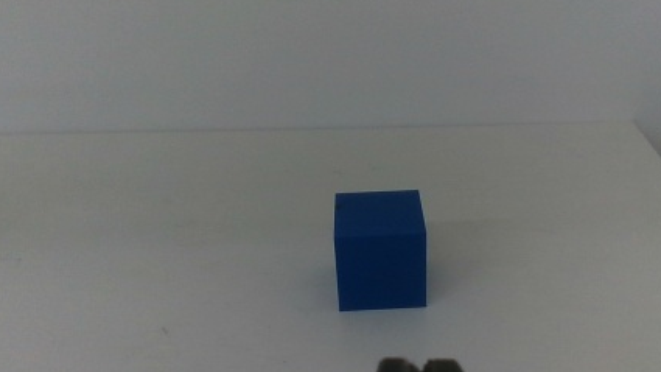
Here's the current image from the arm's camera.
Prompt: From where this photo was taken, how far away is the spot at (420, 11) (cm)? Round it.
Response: 61 centimeters

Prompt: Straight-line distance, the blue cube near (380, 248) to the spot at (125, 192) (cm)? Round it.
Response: 26 centimeters

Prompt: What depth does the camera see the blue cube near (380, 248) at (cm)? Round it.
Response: 38 centimeters

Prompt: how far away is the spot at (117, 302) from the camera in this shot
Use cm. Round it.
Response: 42 centimeters

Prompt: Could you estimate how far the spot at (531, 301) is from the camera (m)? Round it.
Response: 0.40 meters

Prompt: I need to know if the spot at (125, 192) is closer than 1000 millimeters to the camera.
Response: Yep

